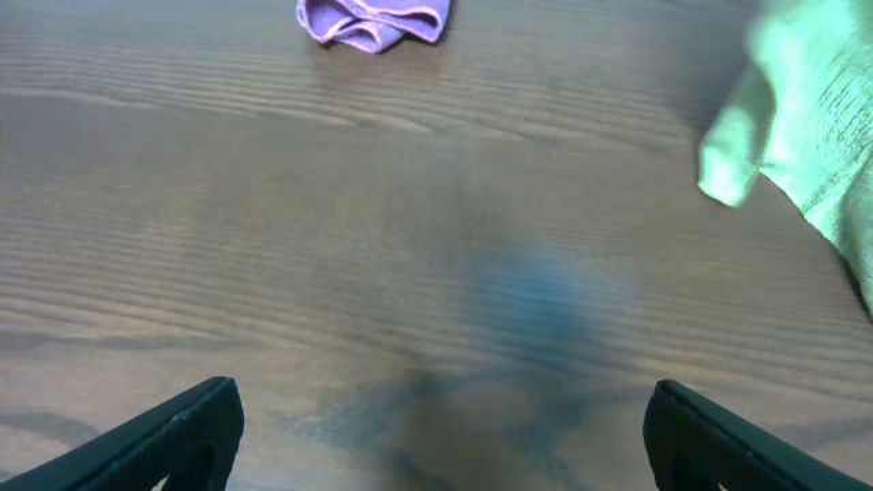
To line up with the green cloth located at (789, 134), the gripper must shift right.
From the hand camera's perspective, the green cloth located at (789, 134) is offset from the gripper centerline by 11mm up.
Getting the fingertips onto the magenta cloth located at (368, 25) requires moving 61mm to the left, 76mm up and 352mm forward.
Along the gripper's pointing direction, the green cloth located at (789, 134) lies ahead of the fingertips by 222mm.
